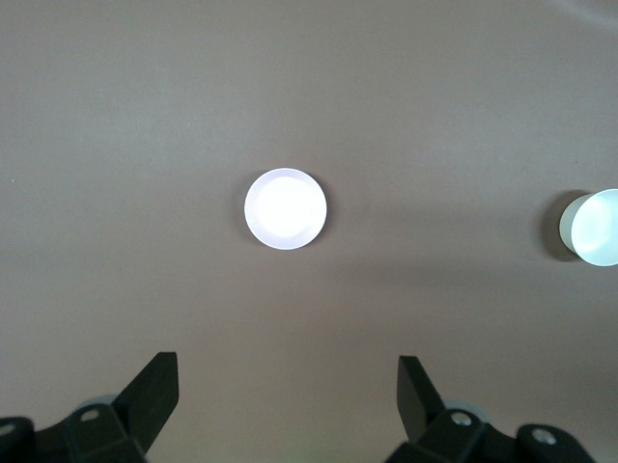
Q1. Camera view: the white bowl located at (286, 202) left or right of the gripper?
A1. left

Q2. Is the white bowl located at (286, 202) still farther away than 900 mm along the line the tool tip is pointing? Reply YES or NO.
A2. NO.

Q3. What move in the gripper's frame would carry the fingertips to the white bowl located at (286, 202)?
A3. 30 mm left, 77 mm up, 426 mm forward.

